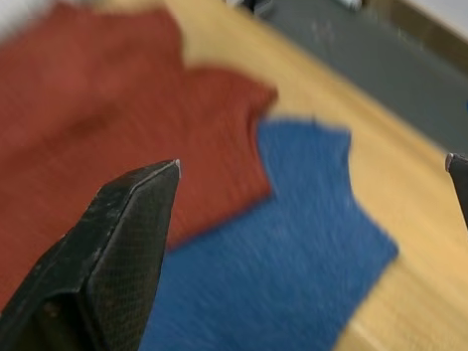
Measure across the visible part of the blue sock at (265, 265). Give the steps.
Real span ≈ 7.4 cm
Edge pixels: (210, 230), (348, 320)
Apparent span = √((348 - 210)² + (320 - 230)²) = 165 px
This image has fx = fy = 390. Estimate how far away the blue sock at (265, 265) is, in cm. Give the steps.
Distance from the camera = focal length · real span / apparent span = 390 · 7.4 / 165 = 17.5 cm
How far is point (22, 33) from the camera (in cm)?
23.6
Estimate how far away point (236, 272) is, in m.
0.176
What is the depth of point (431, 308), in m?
0.175
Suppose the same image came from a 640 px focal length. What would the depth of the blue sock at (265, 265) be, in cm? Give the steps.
Distance from the camera = focal length · real span / apparent span = 640 · 7.4 / 165 = 28.7 cm
